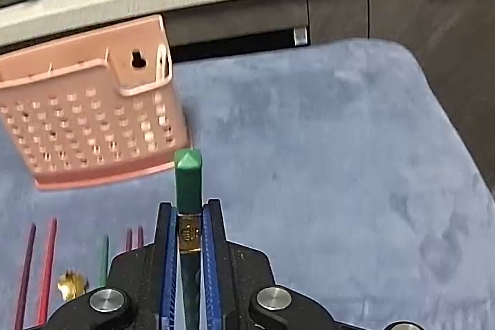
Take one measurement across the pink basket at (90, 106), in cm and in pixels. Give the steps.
Actual size ≈ 15.8 cm
Edges: (67, 37), (103, 182)
Size in pixels = sqrt((103 - 67)^2 + (182 - 37)^2) = 149 px
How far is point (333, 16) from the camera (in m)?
0.76
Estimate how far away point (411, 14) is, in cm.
74.1
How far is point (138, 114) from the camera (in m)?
0.41
